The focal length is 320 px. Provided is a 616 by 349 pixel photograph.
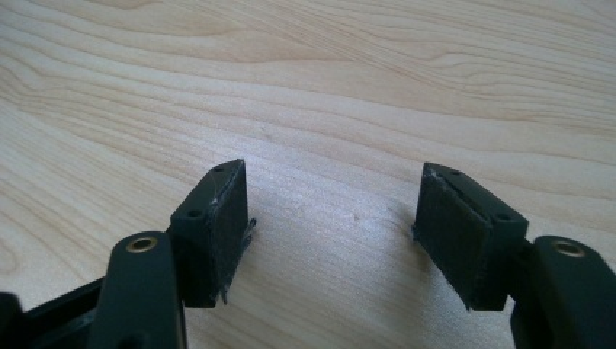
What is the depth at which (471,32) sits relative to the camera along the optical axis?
6.28 inches

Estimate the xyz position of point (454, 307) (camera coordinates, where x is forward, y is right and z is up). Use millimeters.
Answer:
(97, 45, -41)

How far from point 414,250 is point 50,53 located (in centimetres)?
18.3

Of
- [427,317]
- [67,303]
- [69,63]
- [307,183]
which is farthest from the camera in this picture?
[69,63]

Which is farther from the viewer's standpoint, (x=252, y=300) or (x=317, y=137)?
(x=317, y=137)

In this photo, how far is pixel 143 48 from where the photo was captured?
0.151 meters

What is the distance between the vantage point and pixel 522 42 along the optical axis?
0.157m

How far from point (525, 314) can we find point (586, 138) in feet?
0.353

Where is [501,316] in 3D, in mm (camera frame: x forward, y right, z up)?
(96, 59, -43)

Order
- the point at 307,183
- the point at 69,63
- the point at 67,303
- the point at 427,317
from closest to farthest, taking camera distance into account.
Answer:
the point at 67,303 < the point at 427,317 < the point at 307,183 < the point at 69,63

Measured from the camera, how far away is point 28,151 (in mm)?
122

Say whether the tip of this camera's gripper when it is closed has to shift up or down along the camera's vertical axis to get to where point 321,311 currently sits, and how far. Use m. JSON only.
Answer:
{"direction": "down", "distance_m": 0.036}

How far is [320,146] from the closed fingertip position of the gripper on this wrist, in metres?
0.022

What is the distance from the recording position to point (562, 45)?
0.156 meters

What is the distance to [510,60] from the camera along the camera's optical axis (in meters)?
0.150

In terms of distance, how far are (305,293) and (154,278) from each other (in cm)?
5.3

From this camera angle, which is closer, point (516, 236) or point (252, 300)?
point (516, 236)

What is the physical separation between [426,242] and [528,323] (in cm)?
4.1

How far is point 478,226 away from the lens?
0.216 feet

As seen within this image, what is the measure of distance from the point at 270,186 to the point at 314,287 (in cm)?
3.8

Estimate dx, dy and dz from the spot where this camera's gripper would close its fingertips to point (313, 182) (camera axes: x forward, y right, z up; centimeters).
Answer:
(0.5, -0.7, 0.3)

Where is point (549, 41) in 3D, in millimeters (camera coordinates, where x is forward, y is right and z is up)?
(158, 122, 67)

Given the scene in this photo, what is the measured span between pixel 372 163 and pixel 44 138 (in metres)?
0.130

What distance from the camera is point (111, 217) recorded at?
110 mm

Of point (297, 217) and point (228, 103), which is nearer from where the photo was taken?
point (297, 217)

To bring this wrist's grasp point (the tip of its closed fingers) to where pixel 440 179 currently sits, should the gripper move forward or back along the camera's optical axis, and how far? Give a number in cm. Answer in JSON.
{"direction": "back", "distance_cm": 3.1}

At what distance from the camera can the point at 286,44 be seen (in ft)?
0.502
